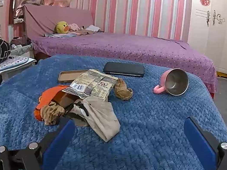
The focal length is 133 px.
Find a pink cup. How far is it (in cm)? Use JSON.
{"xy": [173, 81], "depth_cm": 39.0}
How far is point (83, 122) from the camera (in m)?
0.236
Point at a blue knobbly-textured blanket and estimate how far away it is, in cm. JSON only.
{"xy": [139, 153], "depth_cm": 19.3}
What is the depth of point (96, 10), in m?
2.906
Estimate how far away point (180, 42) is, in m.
1.976
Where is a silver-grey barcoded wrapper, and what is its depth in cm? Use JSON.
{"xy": [93, 86], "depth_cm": 29.7}
